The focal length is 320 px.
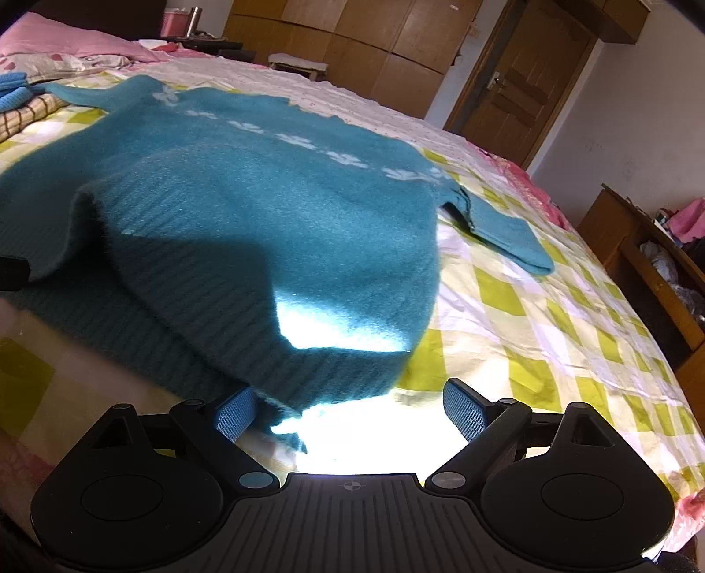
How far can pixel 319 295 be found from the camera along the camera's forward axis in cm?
19.8

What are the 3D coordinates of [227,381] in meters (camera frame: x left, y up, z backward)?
(0.059, -0.036, -0.144)

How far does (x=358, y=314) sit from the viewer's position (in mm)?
192

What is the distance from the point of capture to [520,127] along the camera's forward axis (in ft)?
7.778

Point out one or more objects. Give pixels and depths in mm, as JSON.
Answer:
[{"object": "checked bedspread", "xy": [550, 318], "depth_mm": 315}]

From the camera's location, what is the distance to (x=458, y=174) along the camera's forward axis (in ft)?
1.880

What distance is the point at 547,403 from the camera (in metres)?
0.209

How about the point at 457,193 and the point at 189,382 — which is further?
the point at 457,193

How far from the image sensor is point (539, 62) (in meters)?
1.902

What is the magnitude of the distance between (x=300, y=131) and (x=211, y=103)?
0.508ft

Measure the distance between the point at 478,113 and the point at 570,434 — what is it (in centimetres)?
294.9

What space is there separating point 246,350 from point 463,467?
12.1 cm

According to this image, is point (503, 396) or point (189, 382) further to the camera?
point (503, 396)

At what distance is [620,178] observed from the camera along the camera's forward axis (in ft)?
5.064

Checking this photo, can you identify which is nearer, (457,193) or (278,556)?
(278,556)

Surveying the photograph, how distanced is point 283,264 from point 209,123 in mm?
274

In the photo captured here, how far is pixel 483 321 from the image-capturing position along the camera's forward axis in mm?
255

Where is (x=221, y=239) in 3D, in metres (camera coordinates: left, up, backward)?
(0.080, 0.039, -0.187)
